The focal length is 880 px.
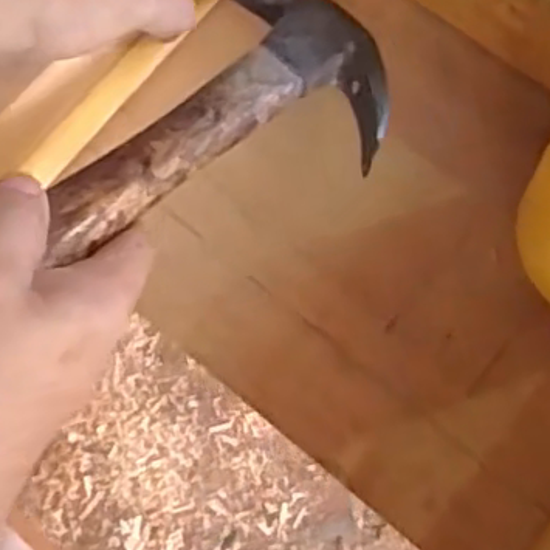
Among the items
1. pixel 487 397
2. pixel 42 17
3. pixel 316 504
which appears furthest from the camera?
pixel 316 504

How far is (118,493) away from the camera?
1.254 meters

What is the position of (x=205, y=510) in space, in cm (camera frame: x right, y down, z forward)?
(-9.3, 32.0, 124.1)

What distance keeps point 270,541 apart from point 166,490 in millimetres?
159

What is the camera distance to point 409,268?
1.469 ft

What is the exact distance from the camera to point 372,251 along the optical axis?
17.87 inches

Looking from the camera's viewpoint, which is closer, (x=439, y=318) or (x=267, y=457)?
(x=439, y=318)

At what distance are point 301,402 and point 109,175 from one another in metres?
0.149

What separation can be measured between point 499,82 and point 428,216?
0.085 m

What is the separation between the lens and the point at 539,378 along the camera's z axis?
0.422 meters

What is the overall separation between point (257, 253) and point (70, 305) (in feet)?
0.509

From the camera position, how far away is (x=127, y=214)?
37.4cm

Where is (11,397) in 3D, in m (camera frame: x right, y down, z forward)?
(-0.087, 0.040, 0.303)

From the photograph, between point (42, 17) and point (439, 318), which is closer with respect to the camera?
point (42, 17)

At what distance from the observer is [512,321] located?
0.432 meters

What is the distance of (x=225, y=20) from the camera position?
0.500 metres

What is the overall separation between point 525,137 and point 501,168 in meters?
0.021

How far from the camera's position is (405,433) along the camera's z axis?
42.7 cm

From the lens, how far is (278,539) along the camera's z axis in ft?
4.022

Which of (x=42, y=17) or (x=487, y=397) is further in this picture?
(x=487, y=397)

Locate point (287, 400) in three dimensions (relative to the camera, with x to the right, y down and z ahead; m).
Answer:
(0.007, 0.062, 0.441)

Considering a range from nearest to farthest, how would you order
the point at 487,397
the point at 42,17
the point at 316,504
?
the point at 42,17
the point at 487,397
the point at 316,504

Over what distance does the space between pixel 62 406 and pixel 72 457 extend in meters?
1.004
